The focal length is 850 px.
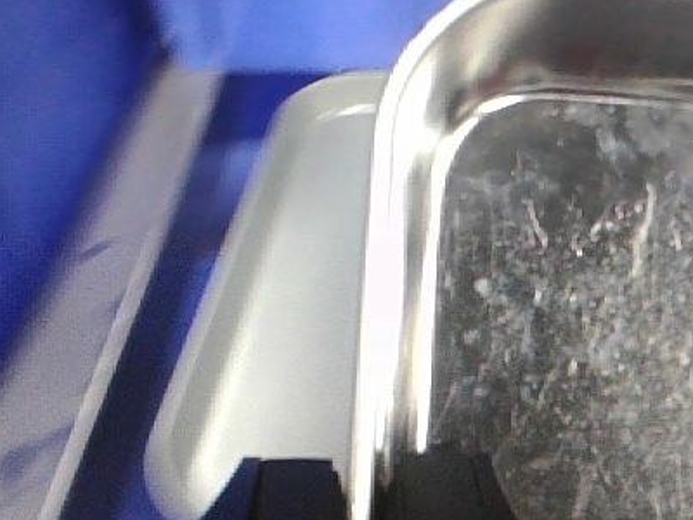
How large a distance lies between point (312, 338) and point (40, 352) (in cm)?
9.8

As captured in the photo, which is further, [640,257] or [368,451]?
[640,257]

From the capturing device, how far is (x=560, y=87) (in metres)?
0.17

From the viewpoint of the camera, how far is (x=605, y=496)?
145mm

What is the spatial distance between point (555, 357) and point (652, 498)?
0.092ft

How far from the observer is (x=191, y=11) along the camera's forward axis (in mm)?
406

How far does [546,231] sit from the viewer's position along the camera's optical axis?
6.22 inches

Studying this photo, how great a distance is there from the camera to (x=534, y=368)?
15.0 centimetres

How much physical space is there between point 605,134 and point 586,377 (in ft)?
0.16

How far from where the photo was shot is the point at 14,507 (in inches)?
10.19

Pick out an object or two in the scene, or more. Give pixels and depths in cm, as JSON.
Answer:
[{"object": "scratched floor", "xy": [648, 335], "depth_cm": 15.4}]

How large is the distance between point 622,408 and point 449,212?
0.151 ft

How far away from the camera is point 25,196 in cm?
32.9

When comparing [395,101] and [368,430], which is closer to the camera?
[368,430]

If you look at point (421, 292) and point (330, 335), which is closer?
point (421, 292)

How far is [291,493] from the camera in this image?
9.7 cm

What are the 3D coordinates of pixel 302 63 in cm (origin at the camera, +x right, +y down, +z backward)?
(-2.1, -9.4, -40.9)

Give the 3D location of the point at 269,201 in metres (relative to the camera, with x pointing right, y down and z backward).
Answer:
(-0.035, -0.026, -0.382)
